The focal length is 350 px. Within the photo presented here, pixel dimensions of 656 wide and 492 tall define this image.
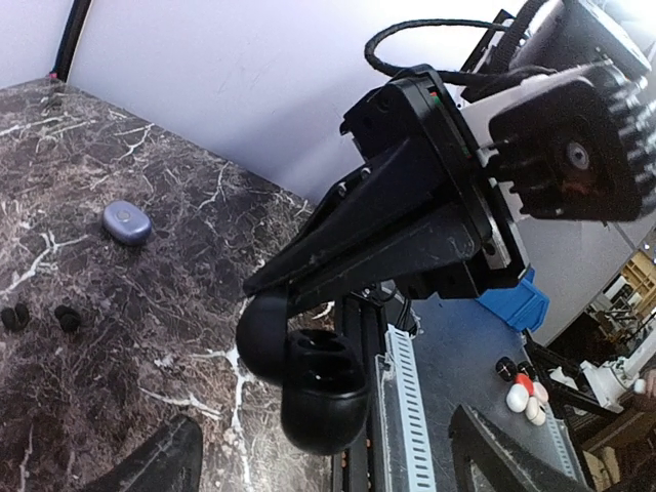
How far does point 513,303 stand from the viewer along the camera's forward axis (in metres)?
0.707

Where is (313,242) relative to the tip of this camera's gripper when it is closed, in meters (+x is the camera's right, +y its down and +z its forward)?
(-0.005, -0.056, 0.022)

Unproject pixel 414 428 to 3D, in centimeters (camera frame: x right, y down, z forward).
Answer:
(10.8, 20.7, 35.6)

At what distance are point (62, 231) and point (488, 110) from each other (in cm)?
39.5

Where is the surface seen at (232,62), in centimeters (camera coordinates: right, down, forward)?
(-17.2, -36.5, 61.2)

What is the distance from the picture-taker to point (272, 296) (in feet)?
0.359

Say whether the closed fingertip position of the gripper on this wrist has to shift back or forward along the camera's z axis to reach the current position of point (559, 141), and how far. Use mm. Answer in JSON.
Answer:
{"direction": "back", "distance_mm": 23}

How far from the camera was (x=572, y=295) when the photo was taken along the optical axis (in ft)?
3.652

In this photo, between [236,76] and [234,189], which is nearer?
[234,189]

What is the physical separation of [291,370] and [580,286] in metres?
1.423

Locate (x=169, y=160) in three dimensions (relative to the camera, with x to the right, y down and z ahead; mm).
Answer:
(-248, -144, 534)

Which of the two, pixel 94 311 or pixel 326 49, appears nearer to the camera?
pixel 94 311

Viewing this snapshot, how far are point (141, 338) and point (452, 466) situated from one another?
1.180 ft

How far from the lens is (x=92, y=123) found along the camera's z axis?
1.617 feet

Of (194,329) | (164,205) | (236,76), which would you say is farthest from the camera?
(236,76)

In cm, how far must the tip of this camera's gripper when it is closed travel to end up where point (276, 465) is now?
20.9

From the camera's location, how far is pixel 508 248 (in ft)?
0.446

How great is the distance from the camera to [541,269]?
3.460ft

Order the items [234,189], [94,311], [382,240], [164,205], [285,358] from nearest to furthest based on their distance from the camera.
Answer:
[285,358] < [382,240] < [94,311] < [164,205] < [234,189]

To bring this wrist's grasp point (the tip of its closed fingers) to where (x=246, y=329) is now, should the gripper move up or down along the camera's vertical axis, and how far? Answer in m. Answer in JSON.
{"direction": "up", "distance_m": 0.031}

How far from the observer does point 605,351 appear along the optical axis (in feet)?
9.584

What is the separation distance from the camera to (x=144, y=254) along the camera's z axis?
356 millimetres

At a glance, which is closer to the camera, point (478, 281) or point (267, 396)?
point (478, 281)

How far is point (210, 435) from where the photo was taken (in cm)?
24.7

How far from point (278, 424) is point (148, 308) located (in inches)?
6.49

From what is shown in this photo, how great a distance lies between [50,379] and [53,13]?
726 millimetres

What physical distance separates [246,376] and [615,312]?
5528 millimetres
